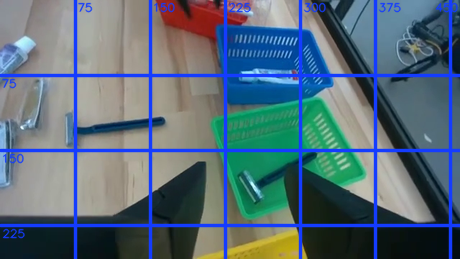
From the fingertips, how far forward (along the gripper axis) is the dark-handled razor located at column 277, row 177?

15.5 centimeters

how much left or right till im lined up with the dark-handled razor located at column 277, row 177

5.0 centimeters to the right

